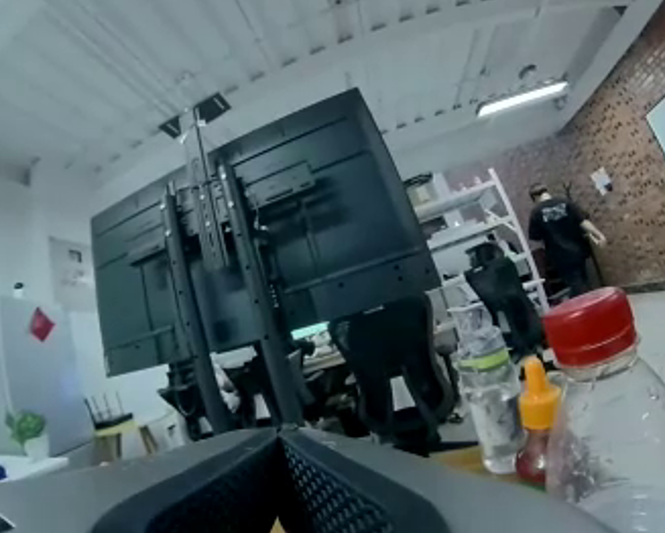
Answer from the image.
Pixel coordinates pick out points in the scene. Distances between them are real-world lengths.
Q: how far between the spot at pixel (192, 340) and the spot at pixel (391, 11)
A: The spot at pixel (192, 340) and the spot at pixel (391, 11) are 300 centimeters apart.
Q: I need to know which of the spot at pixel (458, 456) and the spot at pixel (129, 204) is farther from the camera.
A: Given the spot at pixel (458, 456) and the spot at pixel (129, 204), the farther one from the lens is the spot at pixel (129, 204).
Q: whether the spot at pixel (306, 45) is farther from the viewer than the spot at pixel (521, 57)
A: no
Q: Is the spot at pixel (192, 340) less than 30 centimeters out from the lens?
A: no
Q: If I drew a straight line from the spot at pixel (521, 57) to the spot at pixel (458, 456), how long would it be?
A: The estimated distance from the spot at pixel (458, 456) to the spot at pixel (521, 57) is 480 centimeters.
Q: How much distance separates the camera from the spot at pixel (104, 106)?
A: The spot at pixel (104, 106) lies at roughly 200 centimeters from the camera.
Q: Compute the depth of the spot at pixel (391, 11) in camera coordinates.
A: The estimated depth of the spot at pixel (391, 11) from the camera is 227 centimeters.
